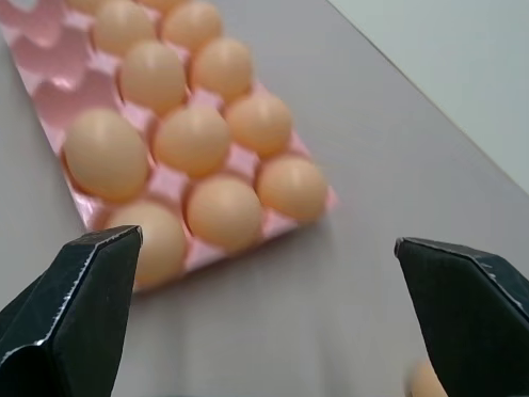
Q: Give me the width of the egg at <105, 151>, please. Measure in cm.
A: 4.6cm
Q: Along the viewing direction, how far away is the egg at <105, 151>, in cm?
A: 20.5cm
